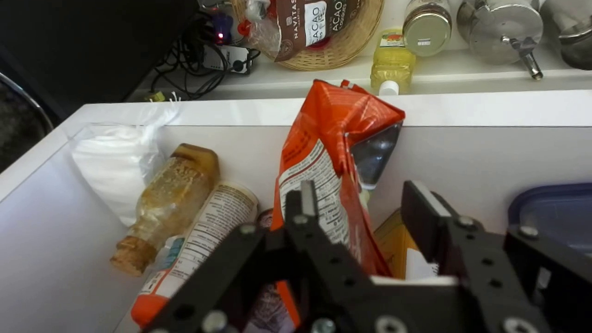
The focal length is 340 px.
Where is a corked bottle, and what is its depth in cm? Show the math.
Pixel: (173, 197)
Edges: (126, 272), (205, 148)
Apparent span = sqrt((205 - 126)^2 + (272 - 148)^2) = 147 px
Real span ≈ 11.9 cm
Depth = focal length * real span / apparent span = 340 * 11.9 / 147 = 27.5 cm
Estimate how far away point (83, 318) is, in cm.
34.7
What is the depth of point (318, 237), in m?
0.11
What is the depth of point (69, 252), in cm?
32.9
